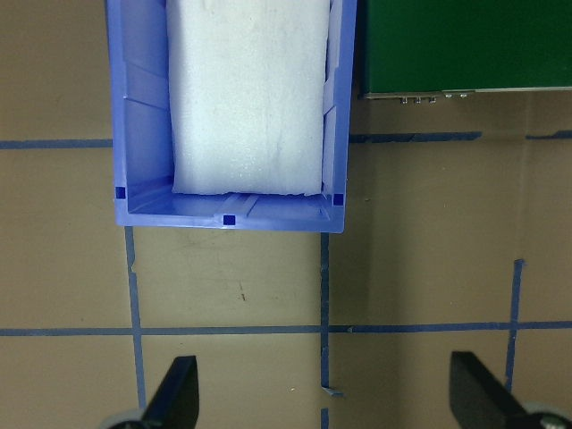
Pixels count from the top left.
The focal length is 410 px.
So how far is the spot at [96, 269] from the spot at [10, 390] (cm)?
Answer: I'd say 21.3 centimetres.
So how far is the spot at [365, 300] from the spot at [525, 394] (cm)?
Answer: I'd say 25.4 centimetres.
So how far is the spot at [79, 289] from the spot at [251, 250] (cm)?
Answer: I'd say 22.5 centimetres.
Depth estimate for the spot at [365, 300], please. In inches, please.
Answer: Roughly 20.6 inches from the viewpoint.
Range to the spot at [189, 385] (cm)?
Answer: Close to 13.4 centimetres.
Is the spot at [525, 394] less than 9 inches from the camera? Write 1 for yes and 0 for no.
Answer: 0
